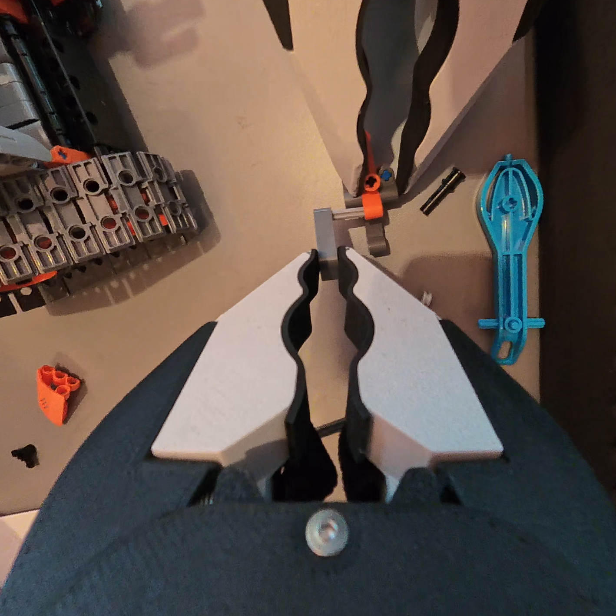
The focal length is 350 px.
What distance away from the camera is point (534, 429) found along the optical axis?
0.07m

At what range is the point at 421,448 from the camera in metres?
0.06

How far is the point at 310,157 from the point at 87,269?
0.475 feet

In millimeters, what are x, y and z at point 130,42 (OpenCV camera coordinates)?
(-89, -136, 179)

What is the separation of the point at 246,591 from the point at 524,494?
0.146 feet

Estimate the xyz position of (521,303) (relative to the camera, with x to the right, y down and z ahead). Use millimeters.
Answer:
(98, -2, 152)

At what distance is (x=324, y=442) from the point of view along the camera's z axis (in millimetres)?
208

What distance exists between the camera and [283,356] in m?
0.09

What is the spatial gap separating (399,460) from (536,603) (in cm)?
2.7

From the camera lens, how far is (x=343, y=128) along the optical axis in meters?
0.12

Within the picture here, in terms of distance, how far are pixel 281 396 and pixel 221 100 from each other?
0.16 metres

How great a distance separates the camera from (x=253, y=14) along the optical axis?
0.16 meters

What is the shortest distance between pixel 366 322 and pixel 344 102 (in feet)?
0.23

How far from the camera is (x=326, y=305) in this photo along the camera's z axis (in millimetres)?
188

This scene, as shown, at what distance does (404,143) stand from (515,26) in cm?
4.7

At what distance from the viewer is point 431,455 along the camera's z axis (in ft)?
0.21

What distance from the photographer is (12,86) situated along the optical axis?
0.15 metres

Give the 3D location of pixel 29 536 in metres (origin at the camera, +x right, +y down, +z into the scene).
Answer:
(-0.041, 0.034, 0.058)
